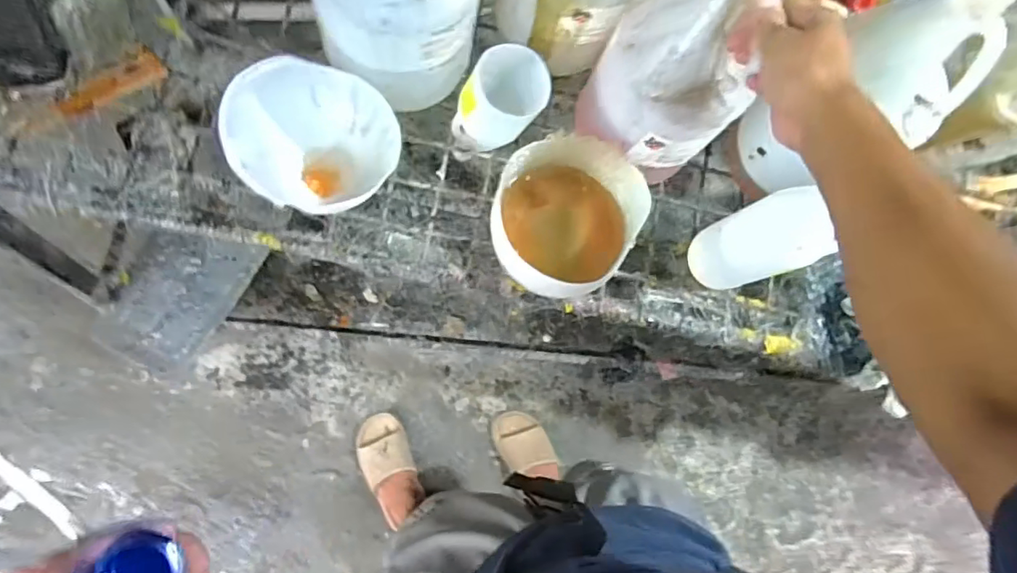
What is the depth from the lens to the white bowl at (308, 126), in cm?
60.5
